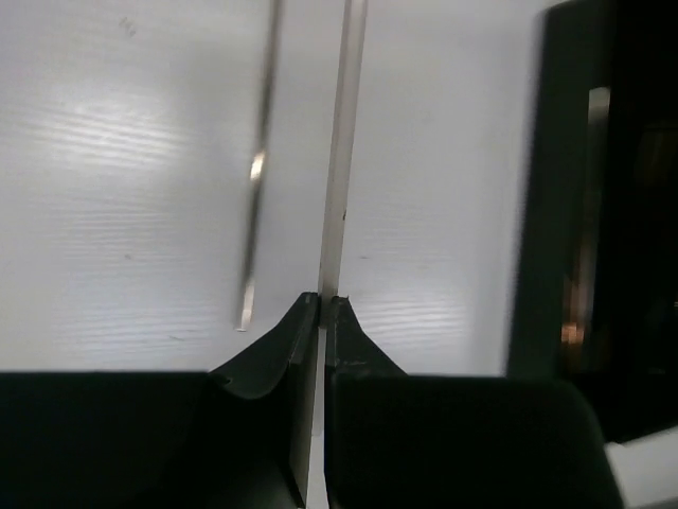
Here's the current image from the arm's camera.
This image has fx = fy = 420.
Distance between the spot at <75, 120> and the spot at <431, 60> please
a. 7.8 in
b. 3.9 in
a.
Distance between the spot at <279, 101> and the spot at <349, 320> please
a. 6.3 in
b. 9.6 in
a.
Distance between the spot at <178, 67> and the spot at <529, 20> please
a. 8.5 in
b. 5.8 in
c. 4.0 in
a.
